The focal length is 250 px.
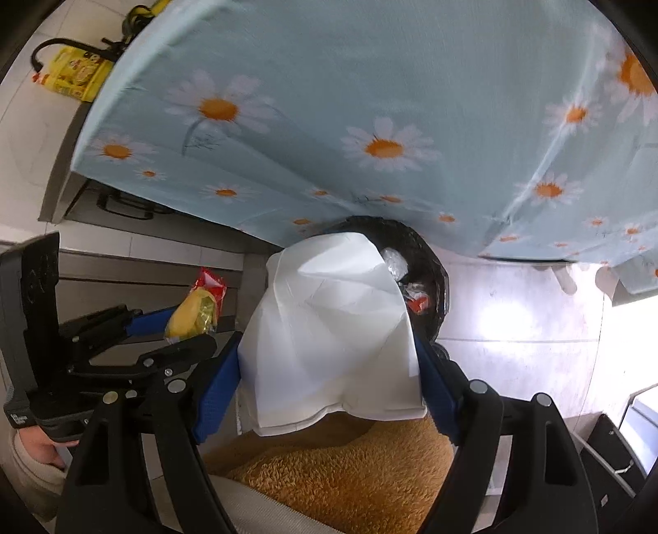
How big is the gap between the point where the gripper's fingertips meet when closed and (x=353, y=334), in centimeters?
3.8

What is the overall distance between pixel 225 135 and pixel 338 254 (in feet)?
0.357

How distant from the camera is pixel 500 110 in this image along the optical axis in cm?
7.5

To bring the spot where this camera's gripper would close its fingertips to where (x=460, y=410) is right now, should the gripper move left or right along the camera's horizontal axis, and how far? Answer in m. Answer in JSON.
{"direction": "right", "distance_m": 0.041}

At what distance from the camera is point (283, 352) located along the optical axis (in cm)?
9.2

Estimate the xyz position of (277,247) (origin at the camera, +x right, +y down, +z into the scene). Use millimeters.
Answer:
(-203, -102, 1036)

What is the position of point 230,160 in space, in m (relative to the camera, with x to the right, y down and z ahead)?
(-0.073, -0.086, 0.170)

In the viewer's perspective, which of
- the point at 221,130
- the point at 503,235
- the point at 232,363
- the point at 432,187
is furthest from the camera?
the point at 503,235

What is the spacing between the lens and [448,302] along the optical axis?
30.4cm

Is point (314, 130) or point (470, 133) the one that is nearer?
point (470, 133)

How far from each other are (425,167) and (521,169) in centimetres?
6.8

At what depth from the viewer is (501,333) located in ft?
2.291

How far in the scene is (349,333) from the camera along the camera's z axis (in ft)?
0.309

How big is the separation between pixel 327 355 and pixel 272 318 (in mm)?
25

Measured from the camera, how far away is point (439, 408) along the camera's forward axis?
0.234ft

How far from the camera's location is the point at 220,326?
100.6cm

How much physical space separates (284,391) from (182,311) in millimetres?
106

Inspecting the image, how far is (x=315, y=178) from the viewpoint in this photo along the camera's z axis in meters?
0.207

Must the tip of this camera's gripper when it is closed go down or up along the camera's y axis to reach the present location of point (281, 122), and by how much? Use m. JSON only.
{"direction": "up", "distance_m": 0.118}

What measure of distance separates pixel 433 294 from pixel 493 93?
30.9cm

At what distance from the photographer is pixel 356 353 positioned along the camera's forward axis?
95 millimetres

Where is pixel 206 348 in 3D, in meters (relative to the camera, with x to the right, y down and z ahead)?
(-0.077, 0.050, 0.145)

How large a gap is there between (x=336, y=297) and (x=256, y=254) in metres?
1.035

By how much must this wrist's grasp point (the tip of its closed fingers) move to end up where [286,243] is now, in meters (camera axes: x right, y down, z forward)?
(-0.075, -0.091, 0.336)

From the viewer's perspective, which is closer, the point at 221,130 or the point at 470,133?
the point at 470,133

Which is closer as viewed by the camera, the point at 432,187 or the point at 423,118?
the point at 423,118

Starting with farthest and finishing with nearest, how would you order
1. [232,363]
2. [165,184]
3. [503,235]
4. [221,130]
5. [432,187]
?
1. [503,235]
2. [165,184]
3. [432,187]
4. [221,130]
5. [232,363]
